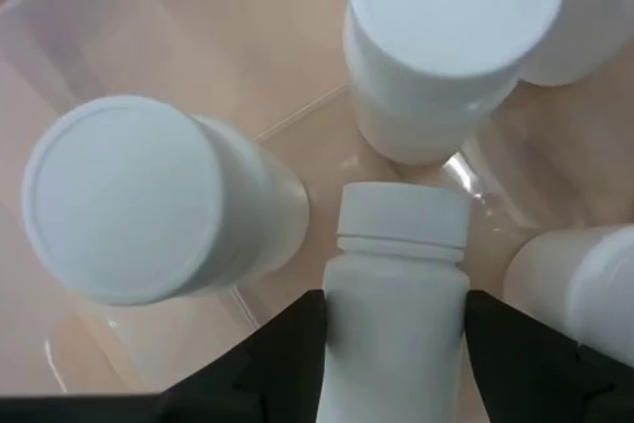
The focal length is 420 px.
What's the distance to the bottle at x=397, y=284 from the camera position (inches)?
4.0 in
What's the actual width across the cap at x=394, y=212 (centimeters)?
1.4 cm
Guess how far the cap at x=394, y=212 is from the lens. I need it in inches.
4.1 in
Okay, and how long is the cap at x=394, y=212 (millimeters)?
34 mm
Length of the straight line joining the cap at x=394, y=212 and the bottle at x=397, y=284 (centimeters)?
1.8 cm
